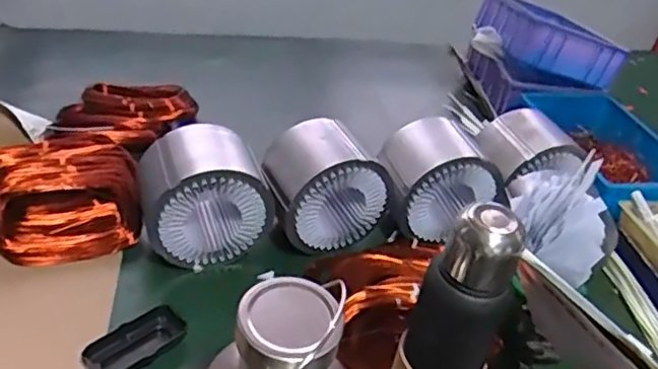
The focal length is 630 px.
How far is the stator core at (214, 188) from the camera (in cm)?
81.1
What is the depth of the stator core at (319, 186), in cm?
85.7
